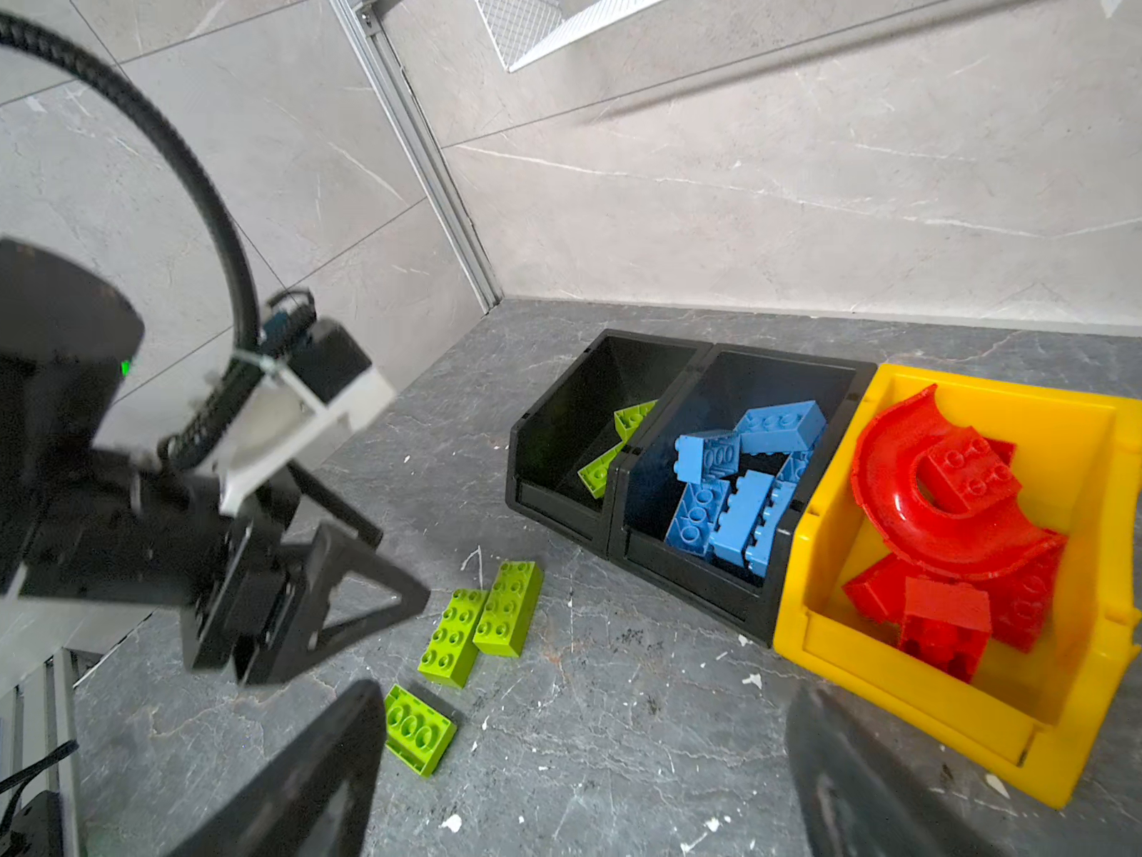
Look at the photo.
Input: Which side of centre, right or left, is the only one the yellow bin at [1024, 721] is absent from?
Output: left
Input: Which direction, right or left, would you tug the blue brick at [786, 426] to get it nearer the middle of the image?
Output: left
